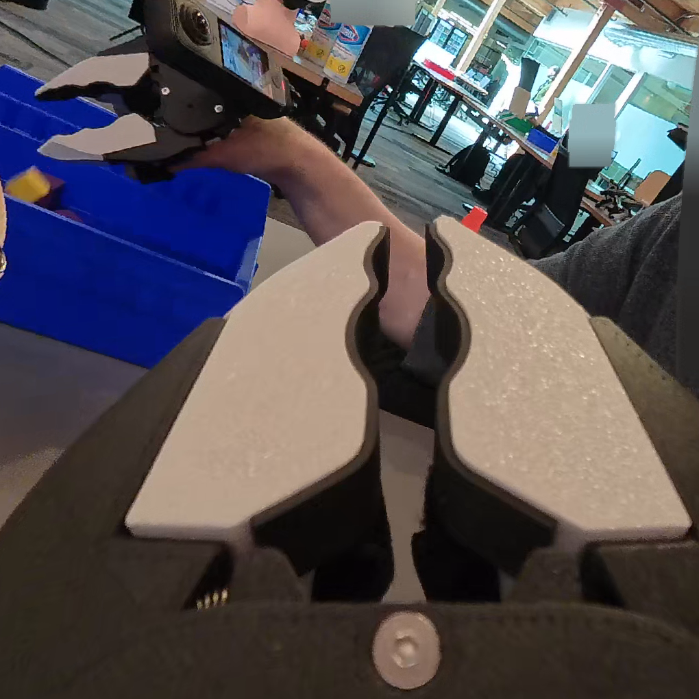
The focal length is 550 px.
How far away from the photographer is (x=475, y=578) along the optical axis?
1.249ft

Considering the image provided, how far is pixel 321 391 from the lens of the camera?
8.2 centimetres

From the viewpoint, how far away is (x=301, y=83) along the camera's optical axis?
5.397 ft

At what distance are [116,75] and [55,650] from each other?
441 mm

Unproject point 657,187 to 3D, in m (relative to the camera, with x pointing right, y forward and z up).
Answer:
(2.052, 3.326, 1.096)

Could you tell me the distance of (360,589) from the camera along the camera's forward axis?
36.8 cm

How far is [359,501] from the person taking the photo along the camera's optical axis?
0.076m

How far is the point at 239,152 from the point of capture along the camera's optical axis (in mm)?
432

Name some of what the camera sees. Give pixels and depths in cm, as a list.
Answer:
- bench (34, 397): 37.8 cm

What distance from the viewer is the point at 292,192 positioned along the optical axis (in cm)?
46.4

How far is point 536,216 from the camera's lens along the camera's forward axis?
2.938 m

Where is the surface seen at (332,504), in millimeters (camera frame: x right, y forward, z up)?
(-1, 73, -18)
